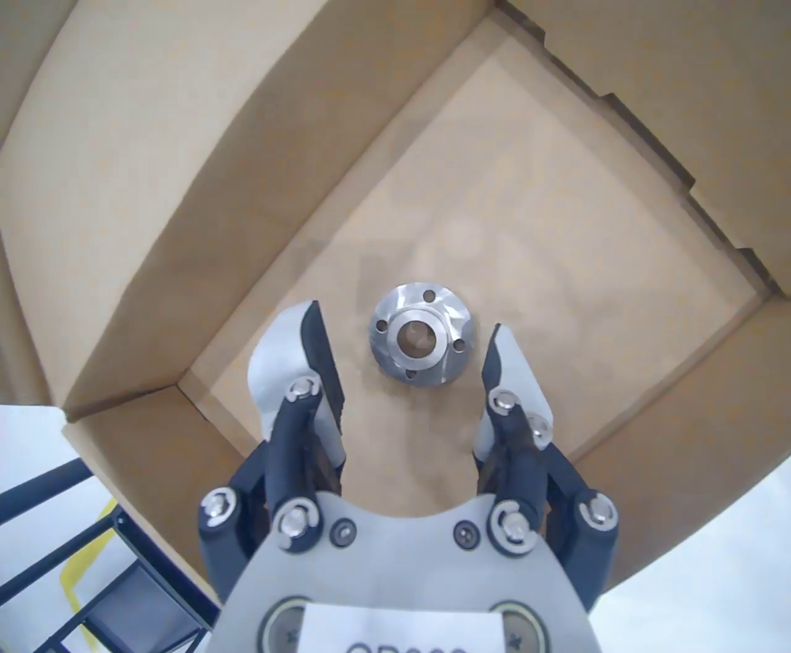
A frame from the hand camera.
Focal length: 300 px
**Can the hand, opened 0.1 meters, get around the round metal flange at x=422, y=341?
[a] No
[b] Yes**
[b] Yes

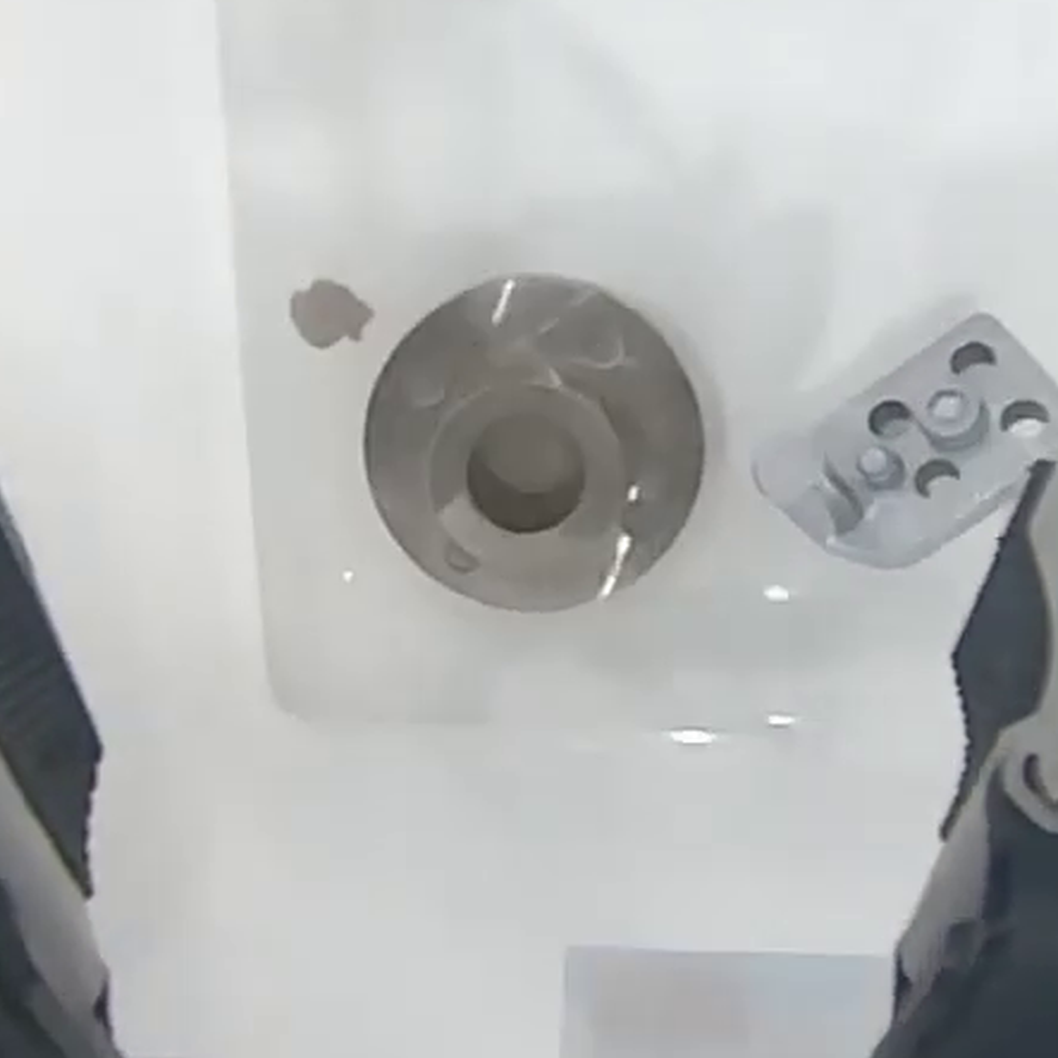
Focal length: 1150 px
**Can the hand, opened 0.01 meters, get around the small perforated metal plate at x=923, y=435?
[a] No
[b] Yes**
[a] No

